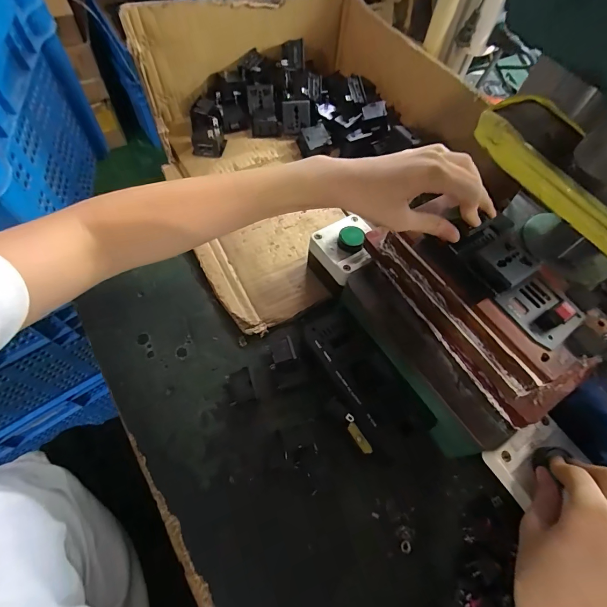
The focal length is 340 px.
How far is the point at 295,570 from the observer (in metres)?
0.287

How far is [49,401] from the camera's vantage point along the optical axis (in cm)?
72.0

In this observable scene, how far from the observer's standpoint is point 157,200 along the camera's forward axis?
279 millimetres

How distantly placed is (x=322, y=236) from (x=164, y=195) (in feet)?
0.553

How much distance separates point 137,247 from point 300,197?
5.58 inches

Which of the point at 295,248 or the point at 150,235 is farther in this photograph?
the point at 295,248

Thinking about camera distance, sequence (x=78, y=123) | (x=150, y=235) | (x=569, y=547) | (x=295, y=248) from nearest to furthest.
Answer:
1. (x=569, y=547)
2. (x=150, y=235)
3. (x=295, y=248)
4. (x=78, y=123)

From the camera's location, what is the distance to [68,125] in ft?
1.850

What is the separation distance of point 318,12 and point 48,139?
44.0 centimetres

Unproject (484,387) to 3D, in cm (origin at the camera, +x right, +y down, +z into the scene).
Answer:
(15.2, 7.1, 28.9)

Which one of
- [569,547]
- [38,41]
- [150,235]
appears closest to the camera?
[569,547]

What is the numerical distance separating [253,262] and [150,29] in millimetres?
332

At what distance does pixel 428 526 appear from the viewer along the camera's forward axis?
0.301 meters

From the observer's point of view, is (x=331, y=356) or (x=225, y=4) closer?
(x=331, y=356)

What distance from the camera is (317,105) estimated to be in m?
0.507

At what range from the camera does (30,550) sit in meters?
0.192

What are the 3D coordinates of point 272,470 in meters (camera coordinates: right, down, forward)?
(-0.028, 0.153, 0.313)

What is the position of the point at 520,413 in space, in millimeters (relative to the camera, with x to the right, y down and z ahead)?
(172, 87, 272)

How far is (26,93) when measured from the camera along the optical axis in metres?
0.440

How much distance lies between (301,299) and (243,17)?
16.06 inches

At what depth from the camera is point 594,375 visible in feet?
0.936

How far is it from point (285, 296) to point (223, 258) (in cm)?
9.1

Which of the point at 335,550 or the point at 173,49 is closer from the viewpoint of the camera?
the point at 335,550
